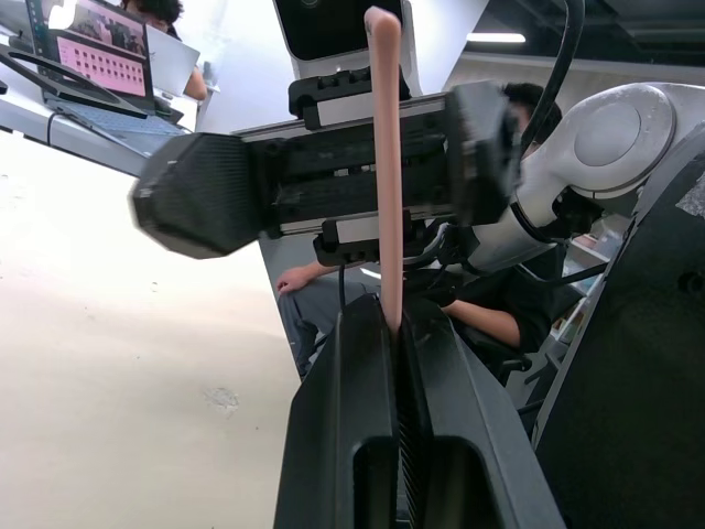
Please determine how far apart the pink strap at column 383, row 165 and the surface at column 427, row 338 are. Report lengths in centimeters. 3.0 cm.
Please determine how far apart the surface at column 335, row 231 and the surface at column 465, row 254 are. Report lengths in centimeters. 22.9 cm.
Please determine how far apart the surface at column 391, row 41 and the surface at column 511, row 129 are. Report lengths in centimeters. 5.5 cm.
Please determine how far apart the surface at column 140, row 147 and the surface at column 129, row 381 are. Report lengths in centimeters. 46.6 cm.
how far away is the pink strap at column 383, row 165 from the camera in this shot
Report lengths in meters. 0.072 m.
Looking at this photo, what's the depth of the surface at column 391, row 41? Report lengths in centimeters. 6.2 cm.
